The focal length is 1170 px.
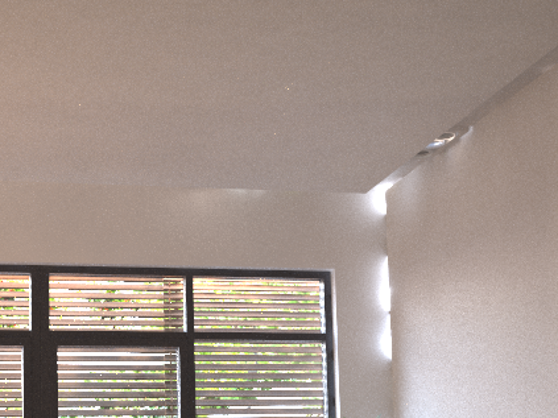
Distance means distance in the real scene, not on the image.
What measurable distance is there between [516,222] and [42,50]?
3051 millimetres

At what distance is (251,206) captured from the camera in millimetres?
9138

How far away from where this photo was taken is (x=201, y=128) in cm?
739

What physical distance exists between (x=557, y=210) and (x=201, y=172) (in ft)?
8.51

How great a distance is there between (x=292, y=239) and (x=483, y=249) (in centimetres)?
189

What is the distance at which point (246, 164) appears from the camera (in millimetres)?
8163

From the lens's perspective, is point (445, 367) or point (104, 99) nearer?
point (104, 99)

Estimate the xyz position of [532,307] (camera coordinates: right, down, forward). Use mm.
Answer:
(1496, 592, 7037)

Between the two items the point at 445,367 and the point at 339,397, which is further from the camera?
the point at 339,397

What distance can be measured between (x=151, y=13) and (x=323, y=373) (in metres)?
4.18

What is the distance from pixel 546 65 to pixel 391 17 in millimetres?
1459

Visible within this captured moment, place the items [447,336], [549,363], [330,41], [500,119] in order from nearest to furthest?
[330,41]
[549,363]
[500,119]
[447,336]

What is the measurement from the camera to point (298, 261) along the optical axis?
30.0ft

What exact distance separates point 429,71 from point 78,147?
7.74ft

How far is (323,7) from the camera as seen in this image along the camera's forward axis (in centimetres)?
576

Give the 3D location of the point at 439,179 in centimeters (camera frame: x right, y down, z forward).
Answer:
(113, -19, 845)

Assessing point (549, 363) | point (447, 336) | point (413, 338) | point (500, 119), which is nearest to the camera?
point (549, 363)

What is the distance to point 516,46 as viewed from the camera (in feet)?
20.9

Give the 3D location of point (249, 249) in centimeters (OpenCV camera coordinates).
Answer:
(-22, 32, 905)

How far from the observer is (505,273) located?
739 cm

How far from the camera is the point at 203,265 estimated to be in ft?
29.2

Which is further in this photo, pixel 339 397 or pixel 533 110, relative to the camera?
pixel 339 397

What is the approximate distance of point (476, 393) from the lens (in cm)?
767
